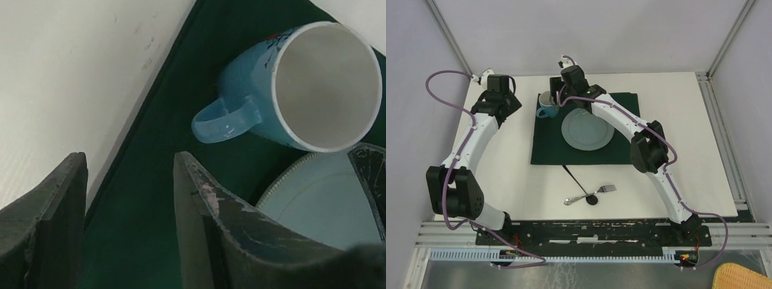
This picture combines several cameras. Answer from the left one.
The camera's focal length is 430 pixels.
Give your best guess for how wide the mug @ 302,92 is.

7.1 centimetres

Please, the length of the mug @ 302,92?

11.1 centimetres

